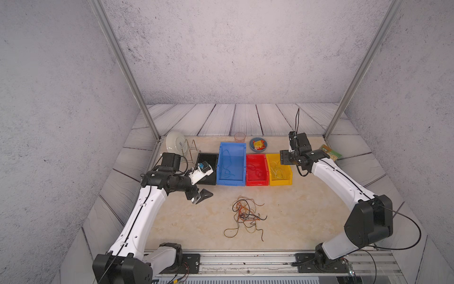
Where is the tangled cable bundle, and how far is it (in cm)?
(244, 208), 88.2 cm
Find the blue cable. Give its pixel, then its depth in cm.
(230, 157), 110.9 cm
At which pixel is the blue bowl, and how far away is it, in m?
(255, 139), 1.162 m
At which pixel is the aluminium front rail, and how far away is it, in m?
(273, 264), 0.756 m
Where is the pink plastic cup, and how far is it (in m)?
(240, 137), 1.153 m
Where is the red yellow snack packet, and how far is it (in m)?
(259, 144), 1.133 m
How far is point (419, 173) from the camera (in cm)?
65.0
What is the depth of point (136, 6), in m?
0.729
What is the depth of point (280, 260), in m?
0.758
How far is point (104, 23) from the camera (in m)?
0.745
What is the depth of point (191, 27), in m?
0.788
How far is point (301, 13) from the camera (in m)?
0.749
